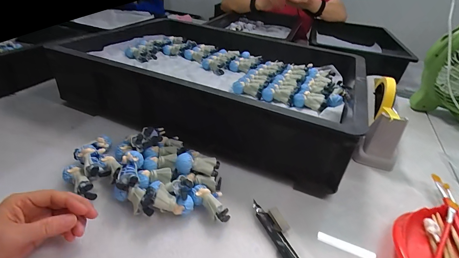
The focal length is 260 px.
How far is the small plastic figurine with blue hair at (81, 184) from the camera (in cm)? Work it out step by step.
Endpoints: (67, 166), (92, 200)
Real size ≈ 5.9 cm
Apparent size = √((92 - 67)² + (200 - 166)²) = 42 px
Distance = focal length · real size / apparent size = 260 · 5.9 / 42 = 36.5 cm
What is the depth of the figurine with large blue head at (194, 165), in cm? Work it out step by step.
Endpoints: (176, 159), (217, 168)
Real size ≈ 6.2 cm
Apparent size = √((217 - 176)² + (168 - 159)²) = 42 px
Distance = focal length · real size / apparent size = 260 · 6.2 / 42 = 38.4 cm
